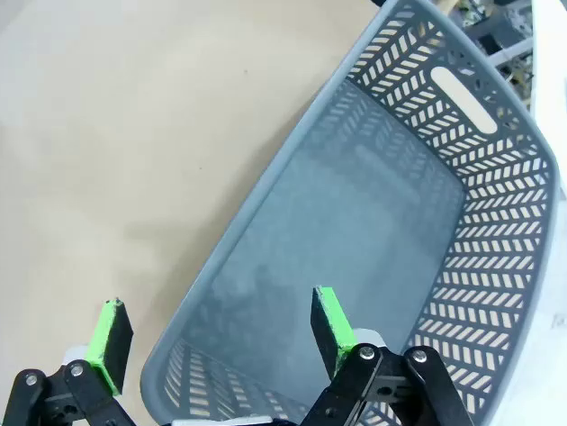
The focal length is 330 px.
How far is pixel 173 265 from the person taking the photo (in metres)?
0.231

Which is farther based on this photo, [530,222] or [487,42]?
[487,42]

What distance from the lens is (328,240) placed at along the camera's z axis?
27.0cm

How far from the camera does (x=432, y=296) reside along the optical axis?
0.965ft

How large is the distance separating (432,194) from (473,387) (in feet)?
0.636

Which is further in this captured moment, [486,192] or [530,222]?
[486,192]

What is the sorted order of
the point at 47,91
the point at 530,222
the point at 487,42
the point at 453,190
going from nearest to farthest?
the point at 47,91 → the point at 530,222 → the point at 453,190 → the point at 487,42

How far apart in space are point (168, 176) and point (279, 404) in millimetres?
197

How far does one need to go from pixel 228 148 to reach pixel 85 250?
0.137 m

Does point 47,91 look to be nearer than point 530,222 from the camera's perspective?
Yes

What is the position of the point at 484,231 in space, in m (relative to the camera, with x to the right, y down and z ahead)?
(0.198, 0.018, 0.280)

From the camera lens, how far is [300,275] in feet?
0.848

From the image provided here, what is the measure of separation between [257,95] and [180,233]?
13.3cm

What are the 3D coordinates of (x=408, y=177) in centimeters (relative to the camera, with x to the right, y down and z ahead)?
(12.3, -3.5, 30.6)

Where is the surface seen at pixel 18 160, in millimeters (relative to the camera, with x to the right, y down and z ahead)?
(-212, -43, 197)

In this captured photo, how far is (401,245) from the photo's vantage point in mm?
294

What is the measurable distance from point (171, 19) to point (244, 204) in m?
0.229

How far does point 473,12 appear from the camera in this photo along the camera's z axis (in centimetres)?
189.4

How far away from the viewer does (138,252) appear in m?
0.224

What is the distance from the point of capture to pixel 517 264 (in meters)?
0.224

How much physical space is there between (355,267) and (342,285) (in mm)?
19

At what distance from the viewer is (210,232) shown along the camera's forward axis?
9.56 inches

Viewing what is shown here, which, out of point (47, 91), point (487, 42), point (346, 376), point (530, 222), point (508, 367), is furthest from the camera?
point (487, 42)
